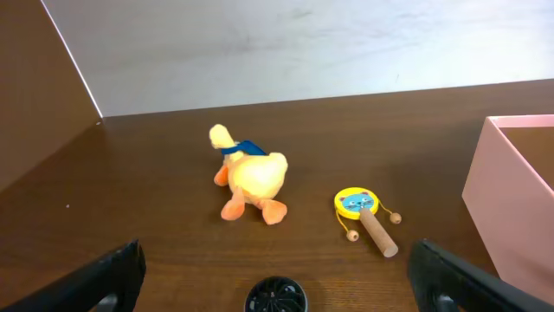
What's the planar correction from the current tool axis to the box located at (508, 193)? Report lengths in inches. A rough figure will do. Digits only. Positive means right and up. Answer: (7, -2)
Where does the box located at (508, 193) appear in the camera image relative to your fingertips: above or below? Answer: above
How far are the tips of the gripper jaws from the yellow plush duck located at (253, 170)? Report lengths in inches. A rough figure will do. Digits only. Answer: 10
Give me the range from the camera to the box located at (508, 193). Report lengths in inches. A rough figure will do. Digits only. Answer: 9
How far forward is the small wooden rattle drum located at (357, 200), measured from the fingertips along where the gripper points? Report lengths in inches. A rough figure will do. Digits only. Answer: 8
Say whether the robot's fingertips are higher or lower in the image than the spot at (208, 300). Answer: higher
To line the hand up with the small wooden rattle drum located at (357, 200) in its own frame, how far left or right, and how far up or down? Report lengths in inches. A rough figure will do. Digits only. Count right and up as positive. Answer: (4, -5)
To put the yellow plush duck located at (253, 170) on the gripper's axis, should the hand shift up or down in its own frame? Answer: down
